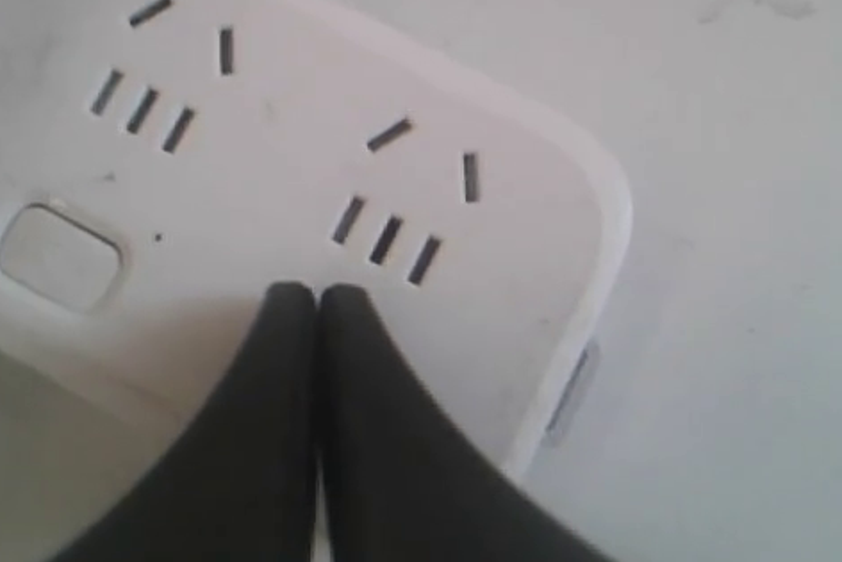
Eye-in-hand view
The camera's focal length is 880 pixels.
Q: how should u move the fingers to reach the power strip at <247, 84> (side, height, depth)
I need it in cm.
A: left: 0.9 cm, up: 3.8 cm and forward: 2.4 cm
